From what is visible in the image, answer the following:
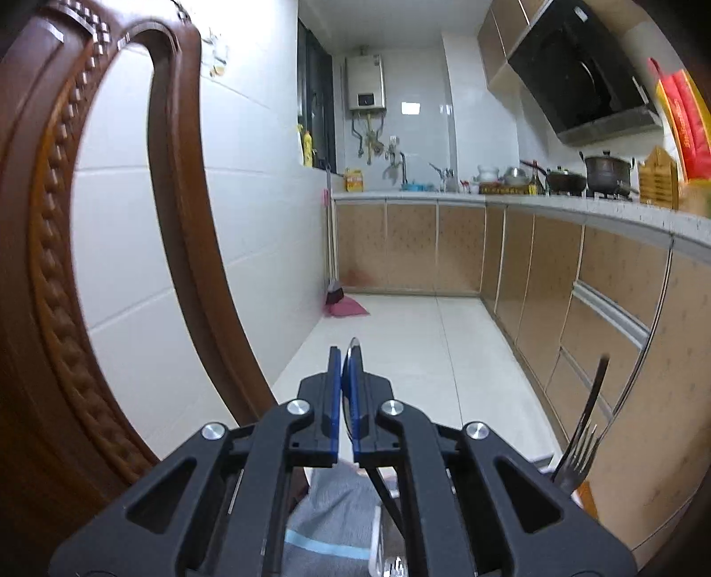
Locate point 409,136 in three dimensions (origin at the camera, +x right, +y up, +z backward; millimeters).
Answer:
(591, 1332, -2109)

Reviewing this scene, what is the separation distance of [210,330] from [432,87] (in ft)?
8.739

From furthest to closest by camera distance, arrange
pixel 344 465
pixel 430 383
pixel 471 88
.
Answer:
1. pixel 471 88
2. pixel 430 383
3. pixel 344 465

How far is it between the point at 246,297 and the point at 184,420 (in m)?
0.473

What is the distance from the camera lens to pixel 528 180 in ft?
4.607

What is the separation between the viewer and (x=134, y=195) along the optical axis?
438 millimetres

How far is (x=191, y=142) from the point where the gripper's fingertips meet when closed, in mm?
184

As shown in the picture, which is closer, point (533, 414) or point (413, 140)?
point (533, 414)

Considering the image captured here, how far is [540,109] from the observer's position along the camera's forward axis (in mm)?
1257

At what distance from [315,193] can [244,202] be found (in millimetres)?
754

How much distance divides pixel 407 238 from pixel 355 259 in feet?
1.420

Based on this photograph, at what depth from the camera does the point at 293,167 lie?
4.102 feet

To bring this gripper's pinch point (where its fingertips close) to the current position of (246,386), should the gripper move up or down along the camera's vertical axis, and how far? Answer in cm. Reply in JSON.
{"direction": "down", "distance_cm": 4.6}

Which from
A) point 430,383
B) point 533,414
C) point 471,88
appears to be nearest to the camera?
point 533,414

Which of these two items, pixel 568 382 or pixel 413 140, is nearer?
pixel 568 382

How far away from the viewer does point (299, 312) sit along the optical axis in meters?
1.380

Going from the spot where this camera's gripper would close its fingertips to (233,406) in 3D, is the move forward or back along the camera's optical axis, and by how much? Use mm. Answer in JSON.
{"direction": "forward", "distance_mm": 69}

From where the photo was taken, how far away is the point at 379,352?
1355 millimetres

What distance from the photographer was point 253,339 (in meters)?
0.966

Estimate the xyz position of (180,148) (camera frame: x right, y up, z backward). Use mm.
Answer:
(-116, 98, -151)

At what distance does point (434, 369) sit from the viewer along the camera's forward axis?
118.4 centimetres

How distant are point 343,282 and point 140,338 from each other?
5.813ft

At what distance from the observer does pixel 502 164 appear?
1724mm

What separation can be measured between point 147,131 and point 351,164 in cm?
242.4

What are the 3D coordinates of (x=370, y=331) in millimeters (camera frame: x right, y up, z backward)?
(158, -264, -1570)

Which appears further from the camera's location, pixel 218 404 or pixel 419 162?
pixel 419 162

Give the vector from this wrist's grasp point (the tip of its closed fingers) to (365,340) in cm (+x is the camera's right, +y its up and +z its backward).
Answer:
(12.5, -26.3, -134.4)
